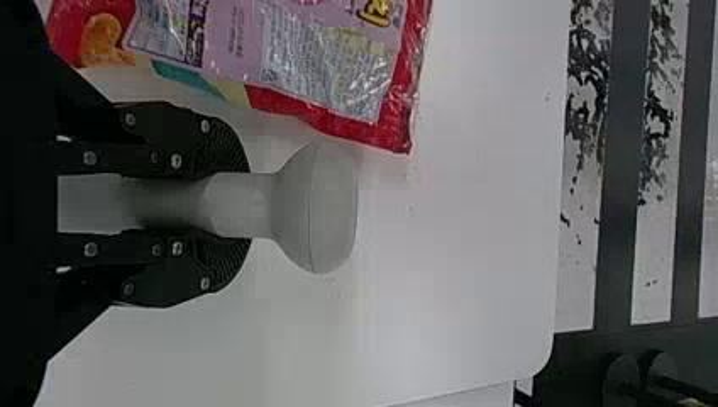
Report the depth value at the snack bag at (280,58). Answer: approx. 24.6 centimeters
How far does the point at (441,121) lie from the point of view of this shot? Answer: approx. 35.4 centimeters
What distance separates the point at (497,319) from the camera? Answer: approx. 38.8 centimeters
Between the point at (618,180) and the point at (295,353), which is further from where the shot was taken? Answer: the point at (618,180)
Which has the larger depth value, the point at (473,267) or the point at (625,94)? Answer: the point at (625,94)
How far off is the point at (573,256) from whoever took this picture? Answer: approx. 164.9 centimeters
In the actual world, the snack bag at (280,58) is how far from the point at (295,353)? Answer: approx. 22.0 centimeters
